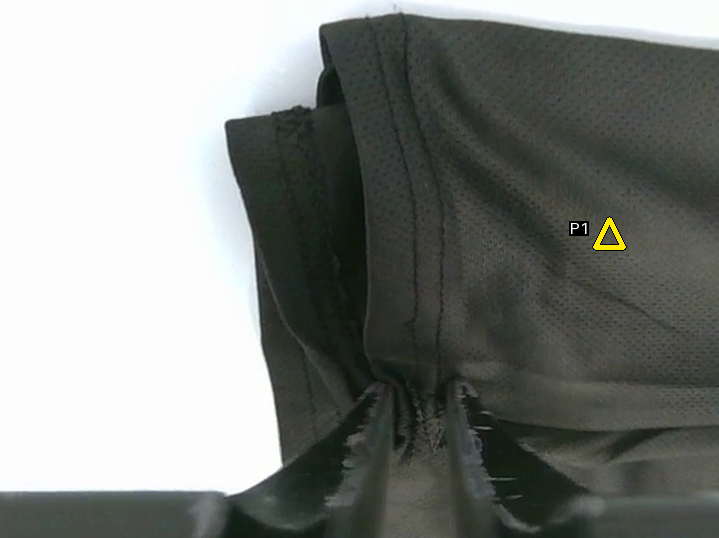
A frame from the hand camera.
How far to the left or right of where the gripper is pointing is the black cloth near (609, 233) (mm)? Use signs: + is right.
44
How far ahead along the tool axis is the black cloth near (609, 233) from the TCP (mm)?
11
